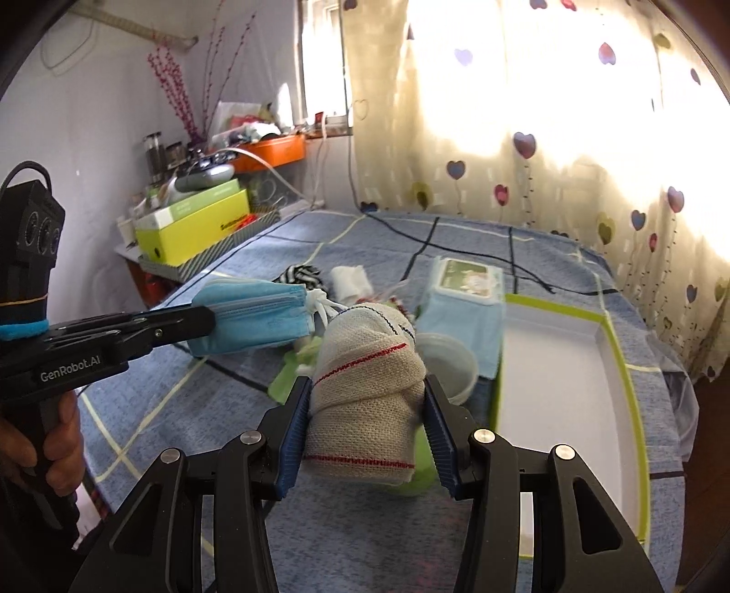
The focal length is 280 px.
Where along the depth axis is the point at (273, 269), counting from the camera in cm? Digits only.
45

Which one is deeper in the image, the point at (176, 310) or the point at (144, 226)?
point at (144, 226)

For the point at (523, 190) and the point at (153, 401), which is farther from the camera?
point at (523, 190)

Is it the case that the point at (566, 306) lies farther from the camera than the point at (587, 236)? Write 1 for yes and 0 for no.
0

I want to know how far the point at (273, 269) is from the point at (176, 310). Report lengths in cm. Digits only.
33

